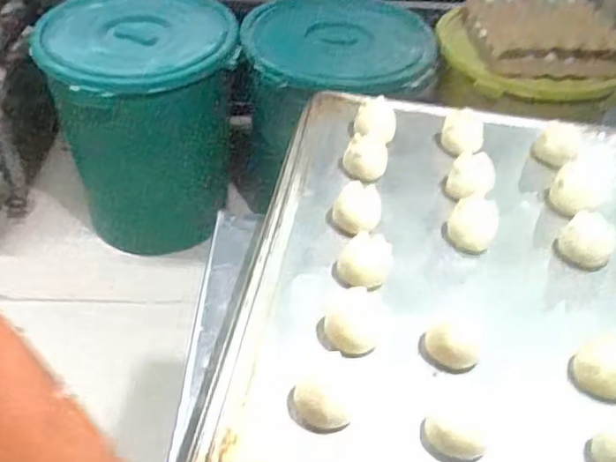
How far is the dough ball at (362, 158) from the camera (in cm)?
61.1
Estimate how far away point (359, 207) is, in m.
0.544
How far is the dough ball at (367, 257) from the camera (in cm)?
52.2
